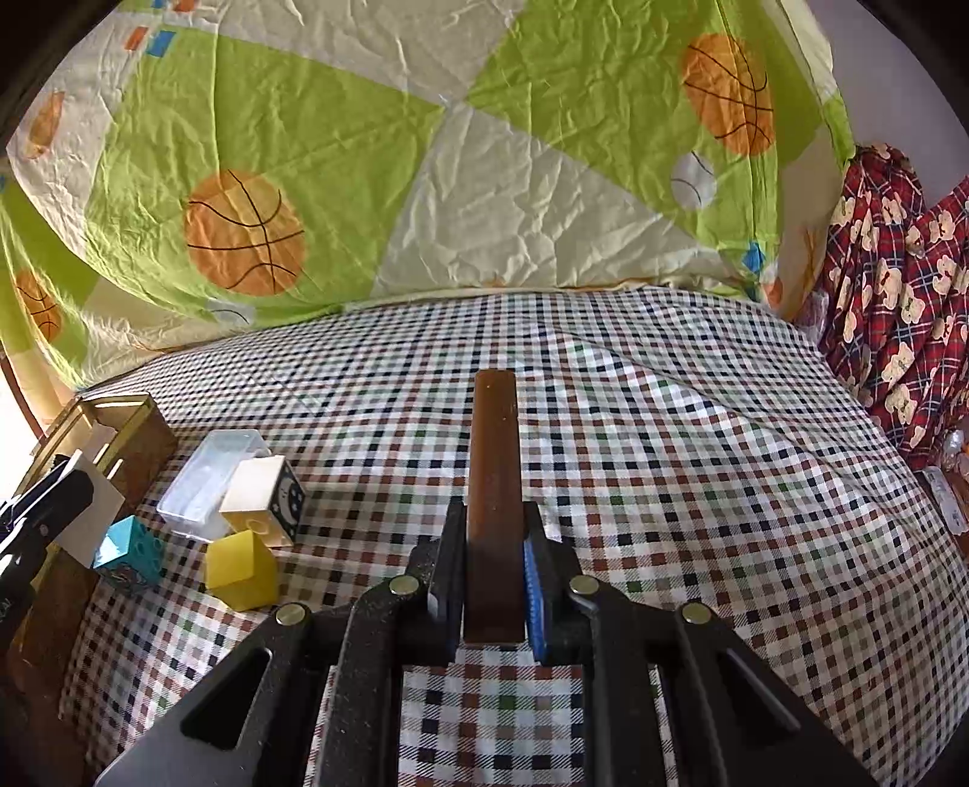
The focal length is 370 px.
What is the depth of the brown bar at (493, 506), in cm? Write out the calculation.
Physical size ≈ 1.6 cm
Edges: (467, 506), (522, 507)
Apparent size = √((522 − 467)² + (507 − 506)²) = 55 px
Distance from the camera = focal length × physical size ÷ apparent size = 370 × 1.6 ÷ 55 = 10.8 cm
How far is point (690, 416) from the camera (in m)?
0.222
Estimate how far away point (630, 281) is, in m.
0.368
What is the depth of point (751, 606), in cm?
11.9
